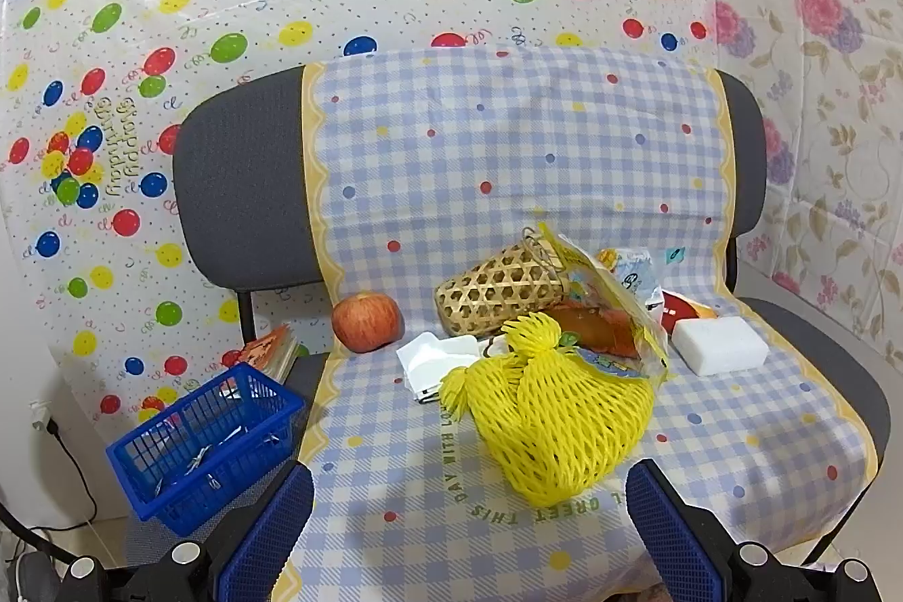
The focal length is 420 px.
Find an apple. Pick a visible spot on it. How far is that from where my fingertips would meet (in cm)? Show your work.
Where the fingertips would meet: at (466, 461), depth ≈ 13.1 cm
Apple: at (366, 321), depth ≈ 46.4 cm
Forward = object depth − fingertip depth = 46.4 − 13.1 = 33.3 cm
Right of the fingertips ≈ -11.4 cm
Down from the fingertips ≈ -6.9 cm
Straight-line distance = √(forward² + right² + down²) = √(33.3² + (-11.4)² + (-6.9)²) = 35.9 cm
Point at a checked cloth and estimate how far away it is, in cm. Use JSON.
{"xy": [396, 528], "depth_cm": 28.2}
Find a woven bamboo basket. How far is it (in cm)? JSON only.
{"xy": [498, 298], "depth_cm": 43.7}
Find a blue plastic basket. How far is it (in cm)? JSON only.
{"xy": [206, 440], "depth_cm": 34.4}
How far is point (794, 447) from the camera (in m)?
0.29
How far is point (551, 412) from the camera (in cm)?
29.0
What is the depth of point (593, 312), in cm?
43.7
